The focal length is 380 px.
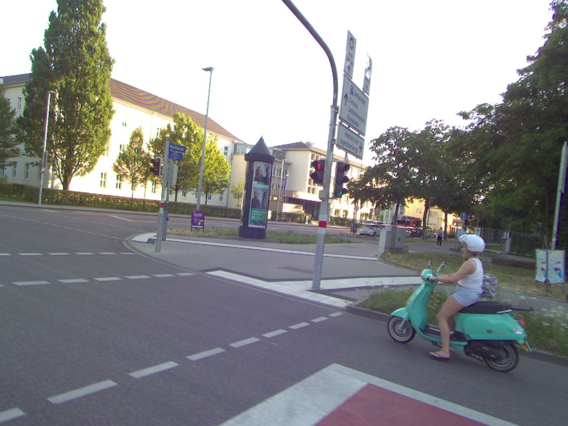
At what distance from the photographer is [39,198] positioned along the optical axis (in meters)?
30.1

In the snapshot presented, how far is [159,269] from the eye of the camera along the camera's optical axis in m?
9.37

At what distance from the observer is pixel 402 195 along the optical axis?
33.7m

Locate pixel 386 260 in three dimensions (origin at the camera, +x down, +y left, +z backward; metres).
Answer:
(1.84, -4.08, -15.23)

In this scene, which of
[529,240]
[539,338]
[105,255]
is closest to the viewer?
[539,338]

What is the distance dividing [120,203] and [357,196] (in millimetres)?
22297

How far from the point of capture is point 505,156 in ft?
52.6

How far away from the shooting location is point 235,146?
73.7 metres

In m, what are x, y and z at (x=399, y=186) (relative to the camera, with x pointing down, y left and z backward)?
(-2.38, -10.58, -35.37)

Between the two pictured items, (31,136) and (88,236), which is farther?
(31,136)

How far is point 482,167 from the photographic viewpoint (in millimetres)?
17399

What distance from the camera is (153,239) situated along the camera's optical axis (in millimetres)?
16484

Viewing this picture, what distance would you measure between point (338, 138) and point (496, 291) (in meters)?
4.54

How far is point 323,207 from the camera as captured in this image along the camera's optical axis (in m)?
70.4

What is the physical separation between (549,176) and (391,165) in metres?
14.2

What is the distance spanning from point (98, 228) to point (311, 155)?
60.0 metres

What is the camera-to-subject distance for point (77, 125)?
3337 cm

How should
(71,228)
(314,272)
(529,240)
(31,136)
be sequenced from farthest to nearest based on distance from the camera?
(31,136) > (529,240) > (71,228) > (314,272)

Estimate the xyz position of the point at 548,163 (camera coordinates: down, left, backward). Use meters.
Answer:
(-2.38, -13.27, -19.45)

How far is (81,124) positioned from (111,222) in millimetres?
15328

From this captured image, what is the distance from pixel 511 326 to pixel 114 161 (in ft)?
142

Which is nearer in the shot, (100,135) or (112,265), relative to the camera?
(112,265)
